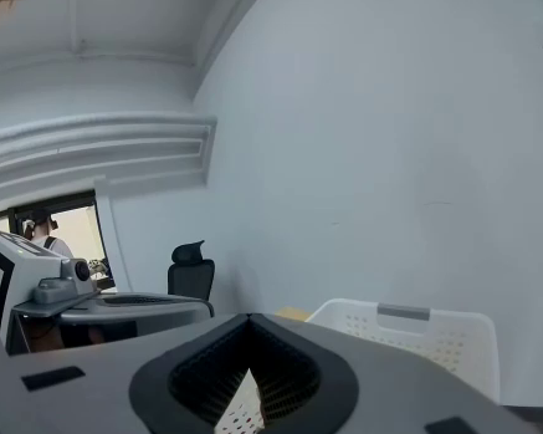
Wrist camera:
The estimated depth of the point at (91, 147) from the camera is 102 cm.
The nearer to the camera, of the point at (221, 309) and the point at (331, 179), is the point at (331, 179).
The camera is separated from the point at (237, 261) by 159 cm.
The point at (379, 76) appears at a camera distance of 58 cm.
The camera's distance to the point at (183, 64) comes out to 166 cm.
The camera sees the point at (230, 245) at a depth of 163 cm.
